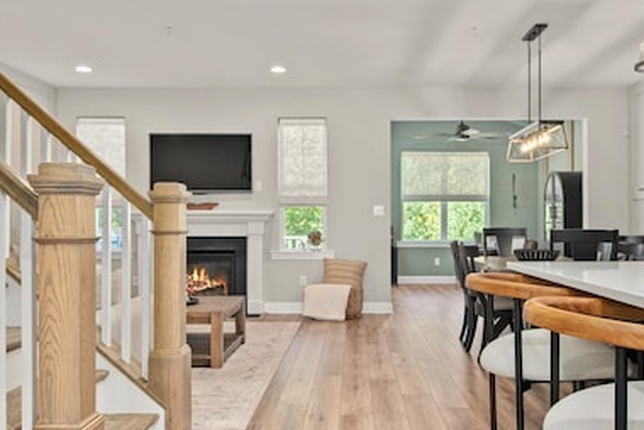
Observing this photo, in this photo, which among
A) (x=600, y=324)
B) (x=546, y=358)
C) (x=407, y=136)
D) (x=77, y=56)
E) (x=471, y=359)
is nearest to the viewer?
(x=600, y=324)

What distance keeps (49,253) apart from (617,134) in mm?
6654

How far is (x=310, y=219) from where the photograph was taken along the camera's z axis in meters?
6.89

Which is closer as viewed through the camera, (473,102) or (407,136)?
(473,102)

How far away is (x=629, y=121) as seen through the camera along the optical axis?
21.7ft

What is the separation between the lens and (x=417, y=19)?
4487mm

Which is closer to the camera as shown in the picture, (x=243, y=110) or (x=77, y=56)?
(x=77, y=56)

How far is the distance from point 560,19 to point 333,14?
5.75ft

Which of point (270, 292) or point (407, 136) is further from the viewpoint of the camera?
point (407, 136)

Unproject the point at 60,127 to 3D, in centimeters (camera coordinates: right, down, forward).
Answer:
(-117, -39, 270)

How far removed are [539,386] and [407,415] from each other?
42.6 inches

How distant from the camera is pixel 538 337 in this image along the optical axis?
2.03 metres

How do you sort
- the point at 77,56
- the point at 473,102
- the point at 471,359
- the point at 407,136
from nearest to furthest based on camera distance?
1. the point at 471,359
2. the point at 77,56
3. the point at 473,102
4. the point at 407,136

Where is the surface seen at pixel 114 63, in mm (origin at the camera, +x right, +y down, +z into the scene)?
(-2027, -1487, 5908)

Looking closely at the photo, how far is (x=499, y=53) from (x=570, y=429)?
4.67 m

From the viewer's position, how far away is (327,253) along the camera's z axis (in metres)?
6.79

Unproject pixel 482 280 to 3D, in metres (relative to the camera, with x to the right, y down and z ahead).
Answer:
(0.56, 0.23, 1.99)

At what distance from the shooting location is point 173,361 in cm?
260

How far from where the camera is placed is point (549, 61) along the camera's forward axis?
219 inches

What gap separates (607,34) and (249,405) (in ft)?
13.4

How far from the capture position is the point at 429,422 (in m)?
3.00

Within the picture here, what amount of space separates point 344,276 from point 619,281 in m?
4.95

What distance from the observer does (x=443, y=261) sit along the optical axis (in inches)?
407
